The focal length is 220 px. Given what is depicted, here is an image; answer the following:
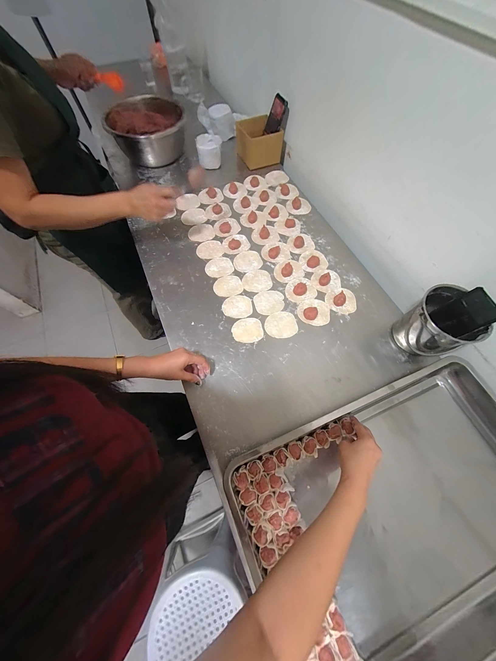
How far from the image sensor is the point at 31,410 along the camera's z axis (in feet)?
0.572

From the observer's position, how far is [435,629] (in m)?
0.359

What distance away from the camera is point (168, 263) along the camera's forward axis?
0.660 metres

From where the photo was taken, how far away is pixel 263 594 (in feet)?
0.866

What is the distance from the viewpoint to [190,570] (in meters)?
0.662

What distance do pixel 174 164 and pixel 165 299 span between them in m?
0.586

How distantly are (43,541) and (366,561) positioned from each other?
51.5 cm

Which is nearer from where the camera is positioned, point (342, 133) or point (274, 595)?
point (274, 595)

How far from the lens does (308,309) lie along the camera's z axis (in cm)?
58.2

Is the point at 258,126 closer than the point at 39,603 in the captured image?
No

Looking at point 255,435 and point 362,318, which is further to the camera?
point 362,318

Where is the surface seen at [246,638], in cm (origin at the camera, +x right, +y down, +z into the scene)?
(-0.2, 30.3, 22.0)

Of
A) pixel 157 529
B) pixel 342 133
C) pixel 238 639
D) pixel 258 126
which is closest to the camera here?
pixel 157 529

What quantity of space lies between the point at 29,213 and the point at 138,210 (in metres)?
0.218

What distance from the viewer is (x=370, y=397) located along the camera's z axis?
1.542 feet

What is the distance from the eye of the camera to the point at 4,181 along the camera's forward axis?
419mm

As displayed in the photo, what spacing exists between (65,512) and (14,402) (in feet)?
0.297

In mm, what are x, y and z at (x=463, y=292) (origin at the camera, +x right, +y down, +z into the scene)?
(462, -80, 478)

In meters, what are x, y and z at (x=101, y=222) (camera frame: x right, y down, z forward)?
(-0.363, -0.268, 0.551)

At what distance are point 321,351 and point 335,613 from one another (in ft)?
1.461

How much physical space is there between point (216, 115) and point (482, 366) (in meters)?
1.117

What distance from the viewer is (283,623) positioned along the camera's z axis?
0.775 ft

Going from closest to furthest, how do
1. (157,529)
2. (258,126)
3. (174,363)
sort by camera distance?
(157,529)
(174,363)
(258,126)
